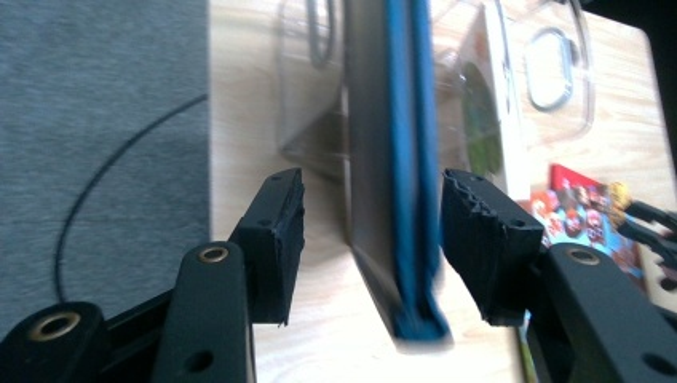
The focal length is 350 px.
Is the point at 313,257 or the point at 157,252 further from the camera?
the point at 157,252

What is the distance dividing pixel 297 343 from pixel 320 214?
119mm

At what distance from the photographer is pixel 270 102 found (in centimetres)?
33.3

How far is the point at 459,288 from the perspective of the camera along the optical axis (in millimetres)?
393

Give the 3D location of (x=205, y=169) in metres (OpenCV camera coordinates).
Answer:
(-0.355, -0.058, 0.923)

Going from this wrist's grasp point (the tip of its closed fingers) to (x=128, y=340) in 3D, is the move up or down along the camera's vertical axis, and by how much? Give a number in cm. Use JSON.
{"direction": "down", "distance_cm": 2.5}

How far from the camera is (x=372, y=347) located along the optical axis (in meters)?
0.339

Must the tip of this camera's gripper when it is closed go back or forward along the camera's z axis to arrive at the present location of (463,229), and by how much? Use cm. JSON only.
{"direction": "back", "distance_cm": 2.1}

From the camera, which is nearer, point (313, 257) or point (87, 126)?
point (313, 257)

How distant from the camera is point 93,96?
845 mm

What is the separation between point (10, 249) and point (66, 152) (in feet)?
0.774

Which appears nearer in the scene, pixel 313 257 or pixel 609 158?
pixel 313 257

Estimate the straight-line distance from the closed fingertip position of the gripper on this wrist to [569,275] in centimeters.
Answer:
6.0

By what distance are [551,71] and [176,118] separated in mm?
863

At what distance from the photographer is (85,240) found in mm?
793

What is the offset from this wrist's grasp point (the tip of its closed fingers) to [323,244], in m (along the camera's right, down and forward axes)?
(-0.024, 0.049, 0.222)

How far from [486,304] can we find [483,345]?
372 millimetres

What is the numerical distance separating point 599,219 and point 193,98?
3.066 feet

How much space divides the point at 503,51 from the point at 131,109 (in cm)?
88.9

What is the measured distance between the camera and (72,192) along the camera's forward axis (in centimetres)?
79.8

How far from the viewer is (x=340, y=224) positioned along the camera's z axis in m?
0.344

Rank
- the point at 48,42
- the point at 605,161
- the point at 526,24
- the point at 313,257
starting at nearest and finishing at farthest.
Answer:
the point at 313,257 → the point at 526,24 → the point at 605,161 → the point at 48,42

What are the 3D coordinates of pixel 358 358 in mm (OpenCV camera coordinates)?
(19, 160, 332)

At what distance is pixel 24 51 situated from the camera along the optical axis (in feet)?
2.631

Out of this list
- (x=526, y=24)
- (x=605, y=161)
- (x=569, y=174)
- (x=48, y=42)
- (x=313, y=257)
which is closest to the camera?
(x=313, y=257)

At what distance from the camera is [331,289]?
0.331m

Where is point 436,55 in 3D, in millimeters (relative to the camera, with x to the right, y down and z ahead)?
(123, -171, 433)
